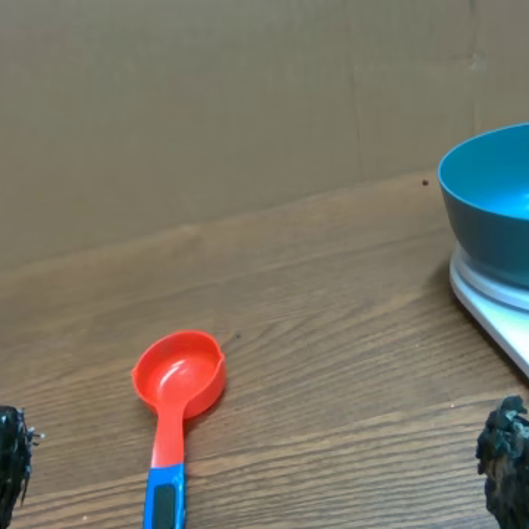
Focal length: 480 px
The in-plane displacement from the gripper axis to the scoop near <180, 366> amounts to 6.2cm to the left and 15.4cm down.
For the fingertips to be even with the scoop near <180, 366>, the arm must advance 21.9cm.
